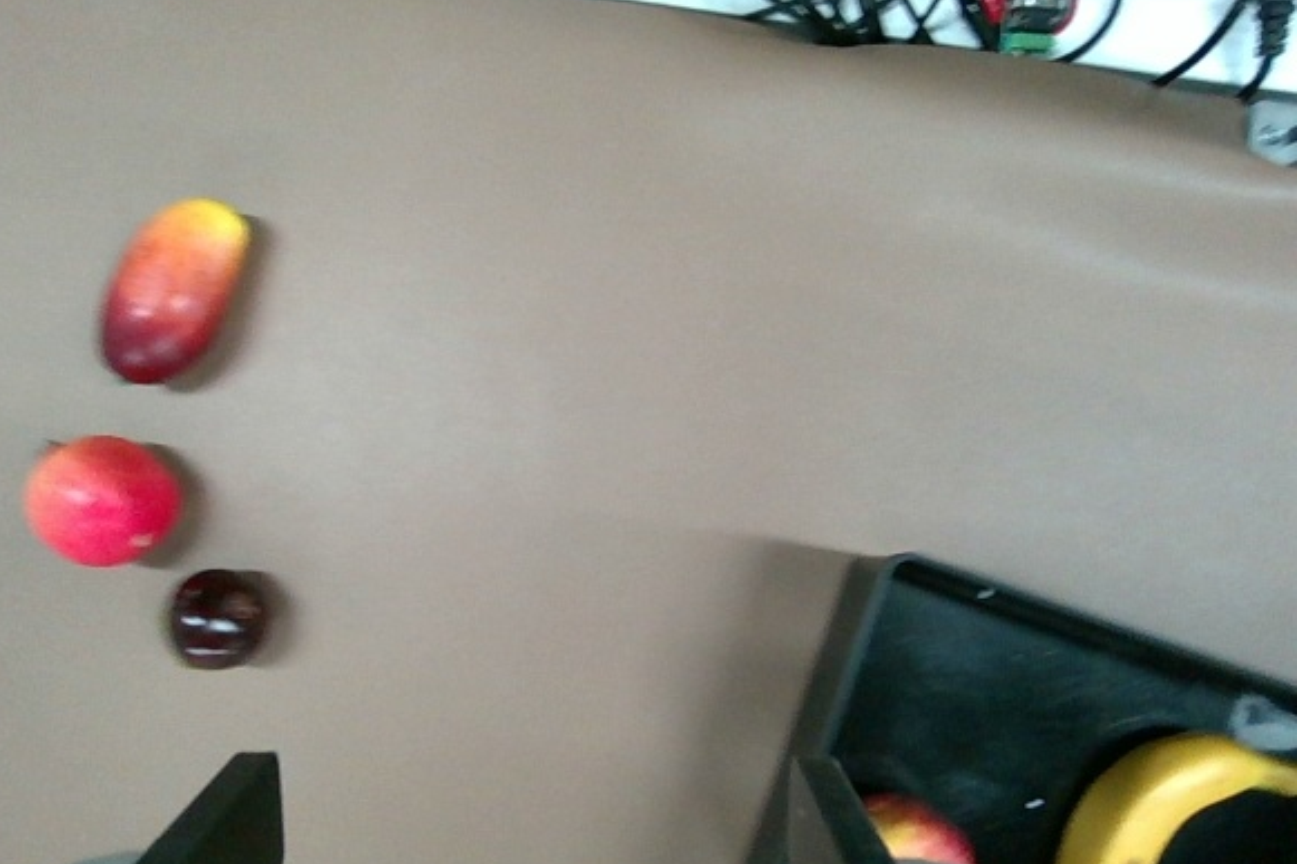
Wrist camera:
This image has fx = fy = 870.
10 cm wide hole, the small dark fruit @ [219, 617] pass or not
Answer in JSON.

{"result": true}

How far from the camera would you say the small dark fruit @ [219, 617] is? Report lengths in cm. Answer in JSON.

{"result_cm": 50.3}

